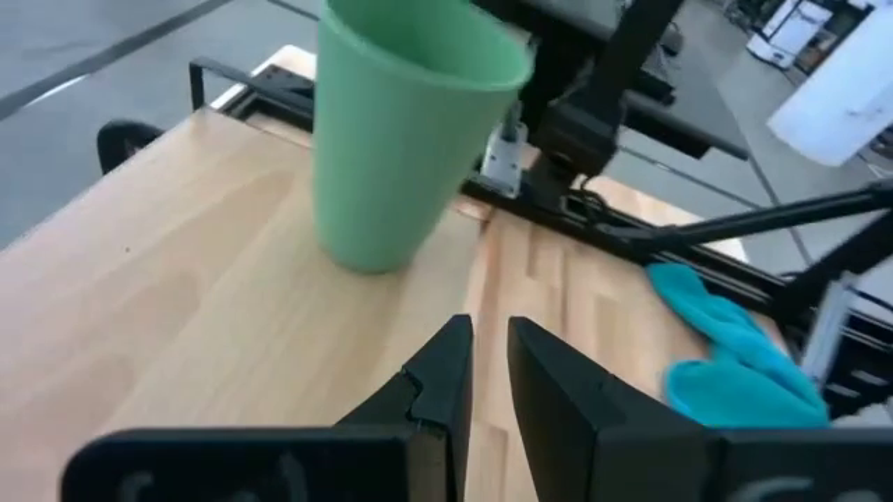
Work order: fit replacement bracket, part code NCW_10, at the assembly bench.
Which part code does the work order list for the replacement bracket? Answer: The part code listed is NCW_10.
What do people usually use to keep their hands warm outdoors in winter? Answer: Gloves or mittens
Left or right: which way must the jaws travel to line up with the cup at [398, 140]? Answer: left
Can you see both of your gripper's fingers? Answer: Yes, both fingers are in view.
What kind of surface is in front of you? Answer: It is a light-coloured wooden tabletop.
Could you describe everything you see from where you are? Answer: A green cup-shaped container stands on a pale wooden table, with a bright turquoise cloth-like item off to the right. Black metal bars and fittings run along the far side of the table, with a grey floor beyond. My two dark gripper fingers are at the bottom of the view.
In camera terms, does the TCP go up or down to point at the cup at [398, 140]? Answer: up
